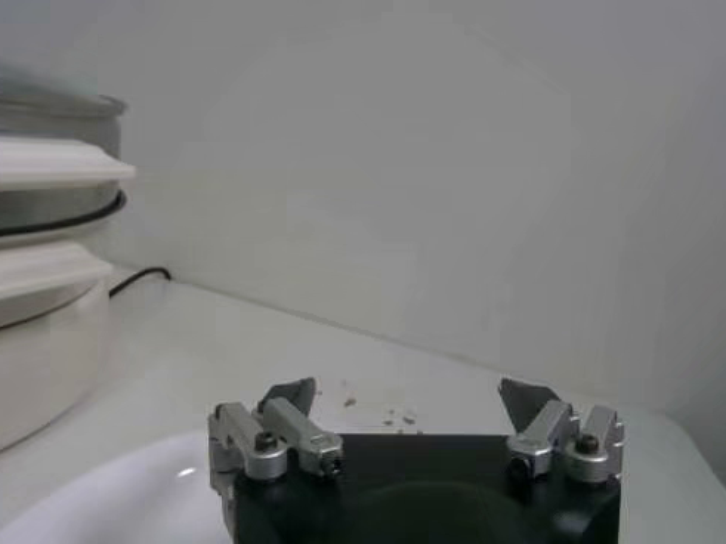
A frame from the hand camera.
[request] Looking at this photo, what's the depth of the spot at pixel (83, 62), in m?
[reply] The spot at pixel (83, 62) sits about 0.610 m away.
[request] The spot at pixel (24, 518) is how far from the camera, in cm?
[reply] Somewhere near 24.7 cm.
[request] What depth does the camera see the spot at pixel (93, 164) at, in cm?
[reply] Maybe 27.4 cm.
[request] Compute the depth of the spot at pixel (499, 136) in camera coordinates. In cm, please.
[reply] Roughly 48.9 cm from the viewpoint.
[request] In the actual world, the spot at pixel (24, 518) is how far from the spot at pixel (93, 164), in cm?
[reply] Close to 18.5 cm.
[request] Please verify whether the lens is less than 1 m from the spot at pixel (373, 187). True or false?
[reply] true
